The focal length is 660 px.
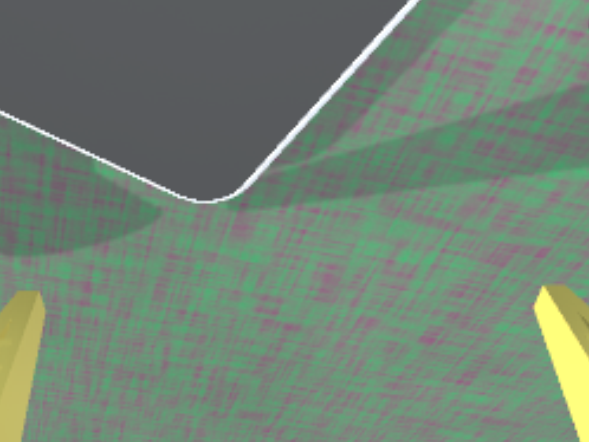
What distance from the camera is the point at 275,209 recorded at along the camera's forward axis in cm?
13.4

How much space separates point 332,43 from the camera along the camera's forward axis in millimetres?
98

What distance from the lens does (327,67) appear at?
0.101 m

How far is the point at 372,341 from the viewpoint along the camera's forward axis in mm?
168

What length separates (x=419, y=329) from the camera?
165mm

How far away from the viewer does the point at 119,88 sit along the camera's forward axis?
10.2 centimetres

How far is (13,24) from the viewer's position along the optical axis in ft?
0.303

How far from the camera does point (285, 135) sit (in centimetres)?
11.0

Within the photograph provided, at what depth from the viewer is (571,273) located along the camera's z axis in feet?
0.500
